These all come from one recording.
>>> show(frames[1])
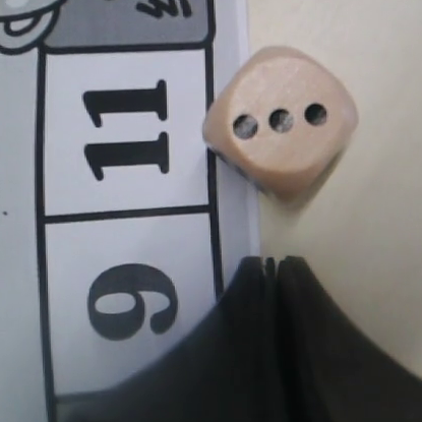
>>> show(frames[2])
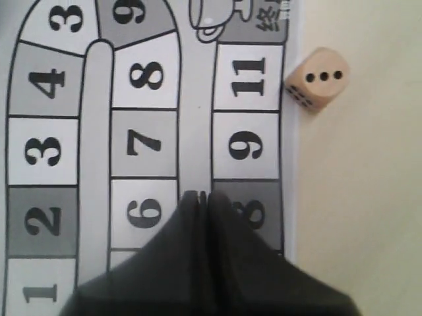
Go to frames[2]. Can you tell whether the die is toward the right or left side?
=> Right.
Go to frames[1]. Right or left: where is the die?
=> Right.
